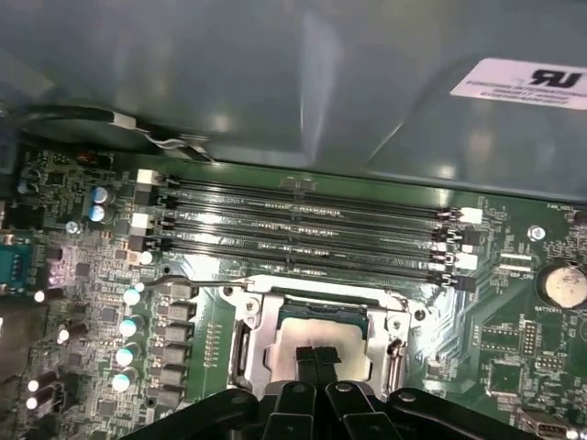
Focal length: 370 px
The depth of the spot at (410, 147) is 0.123 m.
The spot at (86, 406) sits 0.180 m from the camera.
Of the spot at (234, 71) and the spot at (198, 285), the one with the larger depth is the spot at (198, 285).
